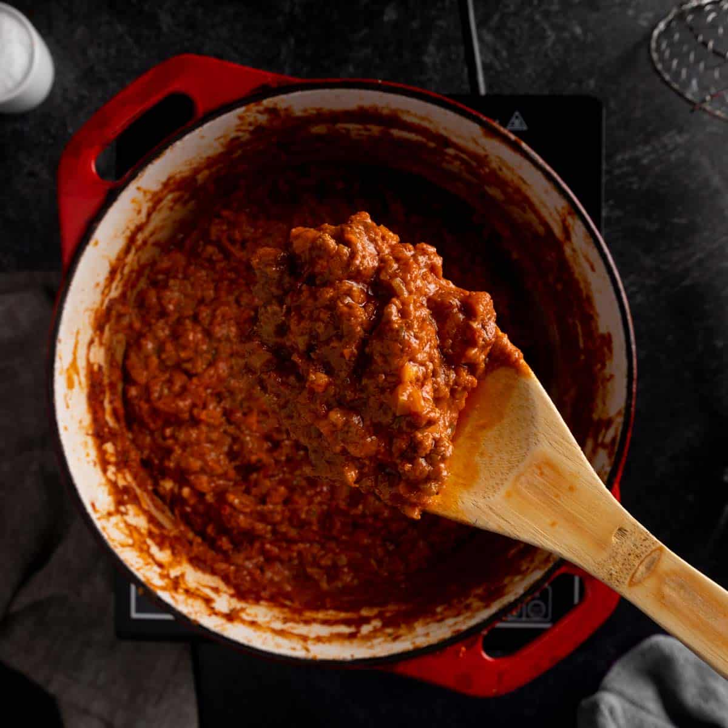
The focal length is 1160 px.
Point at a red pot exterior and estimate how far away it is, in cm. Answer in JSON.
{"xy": [92, 199], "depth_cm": 54.7}
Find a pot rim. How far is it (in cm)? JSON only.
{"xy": [395, 91], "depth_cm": 53.4}
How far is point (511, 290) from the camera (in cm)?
61.2
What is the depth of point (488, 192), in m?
0.59
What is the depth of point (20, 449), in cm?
65.3
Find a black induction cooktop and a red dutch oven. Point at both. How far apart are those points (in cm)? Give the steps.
Black induction cooktop: pixel (568, 160), depth ≈ 58.4 cm
Red dutch oven: pixel (154, 217), depth ≈ 58.7 cm
Gap across the image ≈ 21.2 cm
Depth gap = 58.7 - 58.4 = 0.3 cm
Total distance = √(gap across the image² + depth gap²) = √(21.2² + 0.3²) = 21.2 cm
